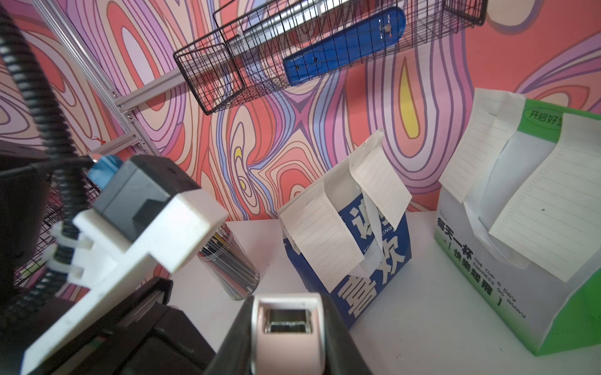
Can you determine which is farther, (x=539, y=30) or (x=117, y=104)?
(x=117, y=104)

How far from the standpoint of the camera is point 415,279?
0.398m

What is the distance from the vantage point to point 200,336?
13.0 cm

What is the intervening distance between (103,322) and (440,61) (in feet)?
1.741

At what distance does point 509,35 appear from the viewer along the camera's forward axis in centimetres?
33.1

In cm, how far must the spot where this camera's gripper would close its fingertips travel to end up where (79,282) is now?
10.9

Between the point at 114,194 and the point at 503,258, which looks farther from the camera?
the point at 503,258

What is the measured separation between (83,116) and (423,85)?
821mm

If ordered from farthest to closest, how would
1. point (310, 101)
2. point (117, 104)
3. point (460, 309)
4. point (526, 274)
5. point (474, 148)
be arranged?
point (117, 104) > point (310, 101) > point (460, 309) > point (474, 148) > point (526, 274)

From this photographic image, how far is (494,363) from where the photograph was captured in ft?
0.917

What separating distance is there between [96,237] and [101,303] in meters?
0.030

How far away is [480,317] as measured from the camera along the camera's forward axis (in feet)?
1.050

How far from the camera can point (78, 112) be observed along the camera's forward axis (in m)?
0.549

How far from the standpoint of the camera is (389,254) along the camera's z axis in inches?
14.75

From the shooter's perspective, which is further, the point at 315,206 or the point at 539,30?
the point at 539,30

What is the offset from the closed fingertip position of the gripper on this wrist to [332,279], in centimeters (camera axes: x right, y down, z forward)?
(6.0, 7.5, 21.2)

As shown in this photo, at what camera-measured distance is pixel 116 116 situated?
61.7cm

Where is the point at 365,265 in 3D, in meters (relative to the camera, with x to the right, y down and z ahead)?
(0.120, 0.117, 0.334)

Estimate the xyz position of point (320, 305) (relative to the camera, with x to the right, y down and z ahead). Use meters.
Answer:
(0.013, 0.046, 0.088)

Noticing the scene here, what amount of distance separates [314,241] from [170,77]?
0.496 metres

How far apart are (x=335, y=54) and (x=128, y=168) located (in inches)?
10.47

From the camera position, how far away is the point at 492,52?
34.7 centimetres

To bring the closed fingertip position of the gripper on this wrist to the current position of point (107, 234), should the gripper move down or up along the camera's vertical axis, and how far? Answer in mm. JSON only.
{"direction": "up", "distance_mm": 31}

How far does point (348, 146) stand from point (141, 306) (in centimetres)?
47.6

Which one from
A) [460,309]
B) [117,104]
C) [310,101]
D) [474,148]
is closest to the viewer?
[474,148]

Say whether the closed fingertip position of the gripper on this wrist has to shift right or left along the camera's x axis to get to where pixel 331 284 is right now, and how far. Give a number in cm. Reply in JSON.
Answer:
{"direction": "right", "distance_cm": 6.0}

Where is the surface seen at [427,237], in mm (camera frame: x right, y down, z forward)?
(299, 102, 457)
